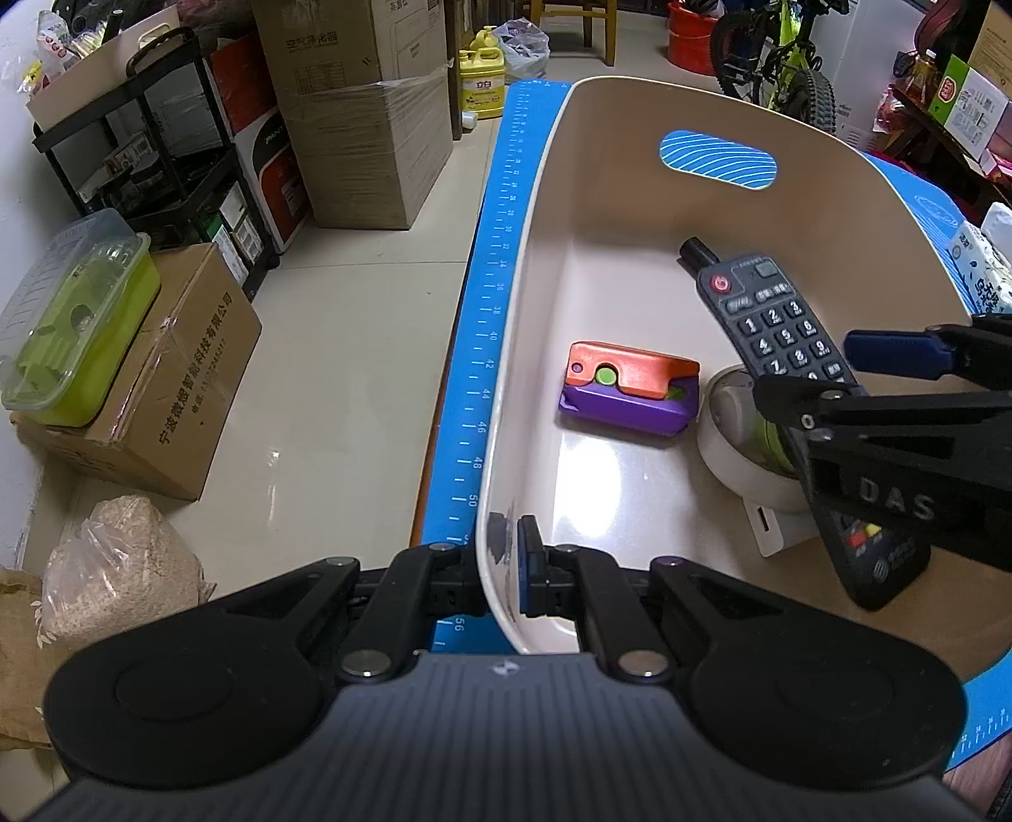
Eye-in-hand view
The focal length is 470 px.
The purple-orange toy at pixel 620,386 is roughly 0.04 m across.
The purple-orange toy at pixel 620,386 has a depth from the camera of 0.22 m.
